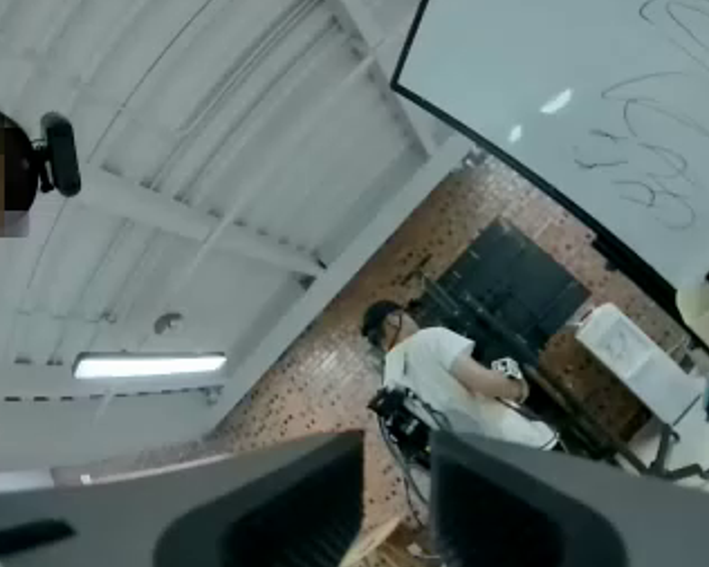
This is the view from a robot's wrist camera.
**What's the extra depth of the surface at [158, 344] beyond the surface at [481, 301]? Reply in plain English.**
3.2 ft more distance.

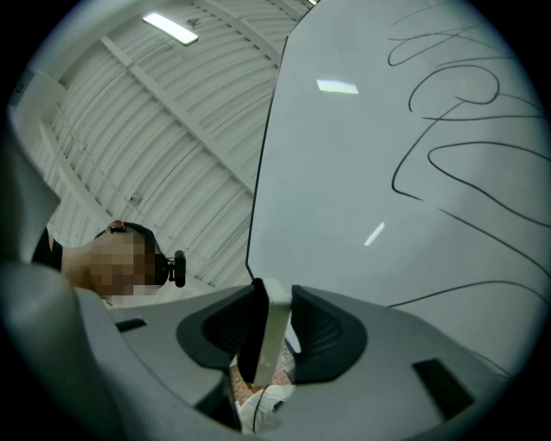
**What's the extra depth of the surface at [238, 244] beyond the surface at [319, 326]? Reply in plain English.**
5.6 ft more distance.

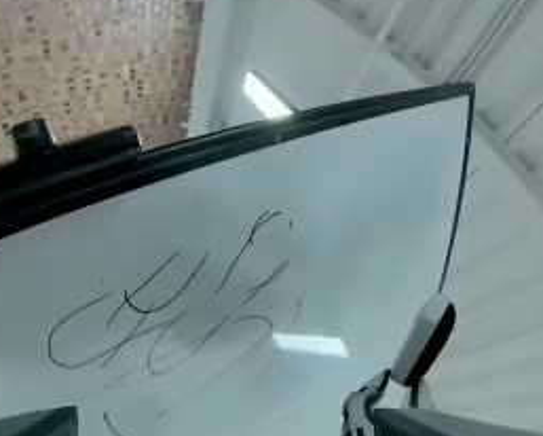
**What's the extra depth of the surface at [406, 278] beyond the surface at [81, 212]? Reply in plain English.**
1.1 ft more distance.

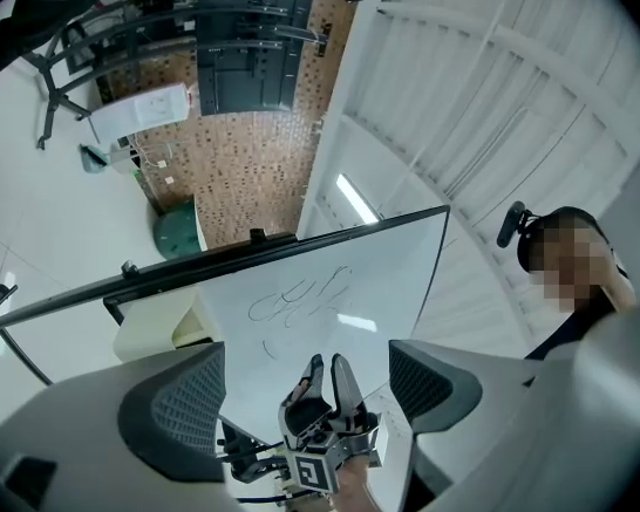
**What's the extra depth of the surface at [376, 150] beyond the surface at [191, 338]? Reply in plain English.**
5.6 ft more distance.

